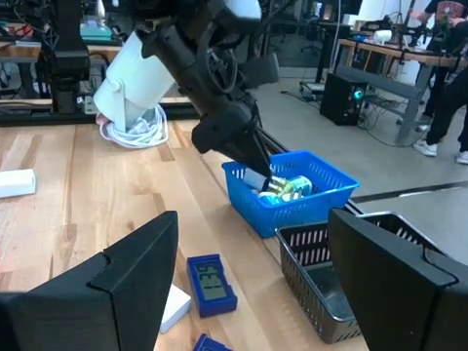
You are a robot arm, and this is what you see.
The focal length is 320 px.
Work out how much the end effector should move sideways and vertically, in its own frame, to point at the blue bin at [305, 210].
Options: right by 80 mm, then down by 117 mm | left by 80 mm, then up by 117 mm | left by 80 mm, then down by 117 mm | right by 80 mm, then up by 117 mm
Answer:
right by 80 mm, then down by 117 mm
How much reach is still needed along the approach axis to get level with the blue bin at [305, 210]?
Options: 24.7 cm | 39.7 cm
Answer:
24.7 cm
